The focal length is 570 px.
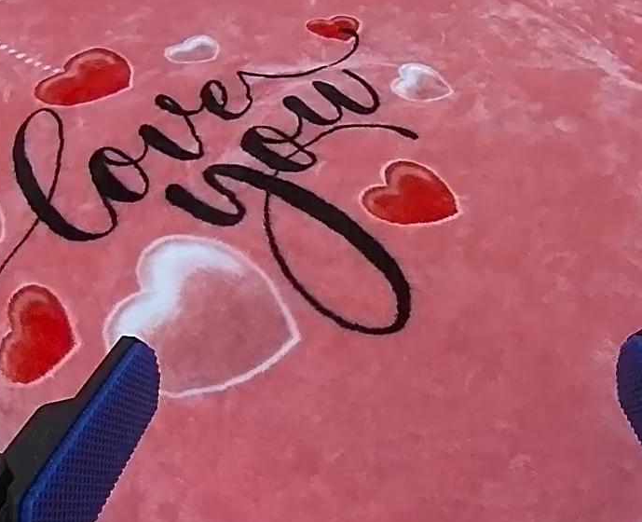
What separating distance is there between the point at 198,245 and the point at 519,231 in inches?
7.42

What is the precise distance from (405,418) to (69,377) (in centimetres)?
17.1

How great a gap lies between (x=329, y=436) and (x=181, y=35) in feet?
1.286

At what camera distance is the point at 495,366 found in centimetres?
27.1

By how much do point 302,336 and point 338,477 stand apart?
7.6 centimetres

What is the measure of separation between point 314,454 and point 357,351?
0.057 meters

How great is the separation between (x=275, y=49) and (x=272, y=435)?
0.335m

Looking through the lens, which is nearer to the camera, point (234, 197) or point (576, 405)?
point (576, 405)

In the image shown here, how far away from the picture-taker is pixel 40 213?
0.349m

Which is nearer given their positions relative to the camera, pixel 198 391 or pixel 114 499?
pixel 114 499

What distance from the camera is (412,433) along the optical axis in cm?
25.2

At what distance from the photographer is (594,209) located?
1.106 feet

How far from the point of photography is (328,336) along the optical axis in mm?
286

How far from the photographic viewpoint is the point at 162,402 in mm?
266

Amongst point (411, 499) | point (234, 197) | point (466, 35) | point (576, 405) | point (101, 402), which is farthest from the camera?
point (466, 35)

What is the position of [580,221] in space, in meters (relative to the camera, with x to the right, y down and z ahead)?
(0.161, -0.022, 0.331)

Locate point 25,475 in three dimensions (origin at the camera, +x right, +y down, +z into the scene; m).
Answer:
(-0.045, 0.033, 0.074)

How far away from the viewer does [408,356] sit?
0.276 m

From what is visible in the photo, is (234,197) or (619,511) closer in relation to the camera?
(619,511)

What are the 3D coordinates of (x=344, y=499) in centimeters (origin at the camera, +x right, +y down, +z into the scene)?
(0.8, 10.3, 23.4)

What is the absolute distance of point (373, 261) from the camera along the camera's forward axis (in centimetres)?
31.5

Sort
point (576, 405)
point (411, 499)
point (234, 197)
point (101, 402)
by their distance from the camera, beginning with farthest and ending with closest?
point (234, 197) > point (576, 405) > point (411, 499) > point (101, 402)

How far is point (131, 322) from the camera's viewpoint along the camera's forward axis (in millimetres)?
295
